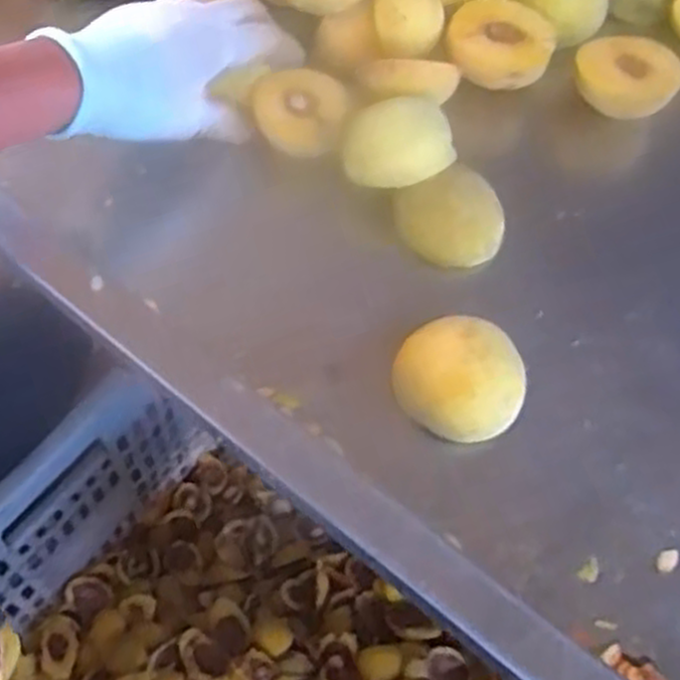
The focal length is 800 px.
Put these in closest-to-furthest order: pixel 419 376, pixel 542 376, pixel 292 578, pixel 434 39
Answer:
pixel 419 376 → pixel 542 376 → pixel 434 39 → pixel 292 578

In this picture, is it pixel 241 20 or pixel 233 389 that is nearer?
pixel 233 389

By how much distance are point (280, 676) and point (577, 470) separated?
33.3 centimetres

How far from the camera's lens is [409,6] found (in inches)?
20.82

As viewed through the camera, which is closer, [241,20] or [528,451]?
[528,451]

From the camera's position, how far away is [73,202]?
484mm

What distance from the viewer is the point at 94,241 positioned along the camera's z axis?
475 millimetres

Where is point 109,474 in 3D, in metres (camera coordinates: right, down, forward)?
(-0.182, 0.104, 0.628)

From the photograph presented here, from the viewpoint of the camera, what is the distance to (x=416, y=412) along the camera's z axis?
16.77 inches

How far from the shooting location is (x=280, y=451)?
376 mm

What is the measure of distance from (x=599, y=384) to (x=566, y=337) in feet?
0.103

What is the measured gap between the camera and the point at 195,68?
17.71 inches

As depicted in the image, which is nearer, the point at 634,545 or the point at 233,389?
the point at 233,389

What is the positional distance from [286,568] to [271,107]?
419 mm

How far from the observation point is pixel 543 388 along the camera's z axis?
1.526 feet

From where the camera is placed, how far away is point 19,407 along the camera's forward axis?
51.1cm

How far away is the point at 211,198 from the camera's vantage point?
0.500 m

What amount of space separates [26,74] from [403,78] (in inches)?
9.03

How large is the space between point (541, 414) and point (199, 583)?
40.5cm

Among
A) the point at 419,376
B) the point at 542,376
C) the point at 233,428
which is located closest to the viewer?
the point at 233,428

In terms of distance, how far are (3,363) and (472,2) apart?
0.404 m

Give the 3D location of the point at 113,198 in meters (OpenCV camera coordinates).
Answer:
(-0.145, -0.090, 0.492)

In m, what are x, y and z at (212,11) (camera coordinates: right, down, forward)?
(-0.081, -0.209, 0.484)
